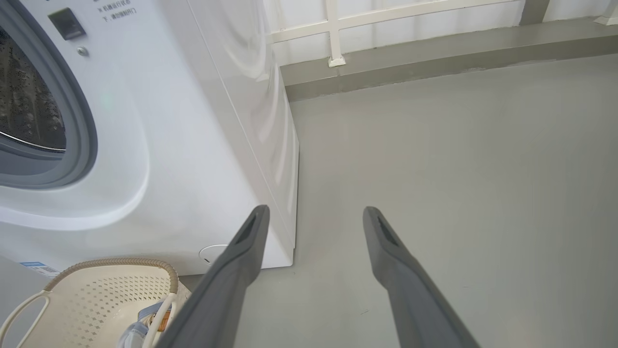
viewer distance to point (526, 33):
89cm.
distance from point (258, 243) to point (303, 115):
85cm.
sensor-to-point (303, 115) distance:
90cm.
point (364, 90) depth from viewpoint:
95cm.
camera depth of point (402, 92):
88cm.
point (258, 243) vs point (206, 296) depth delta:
2cm.
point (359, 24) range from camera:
90cm.
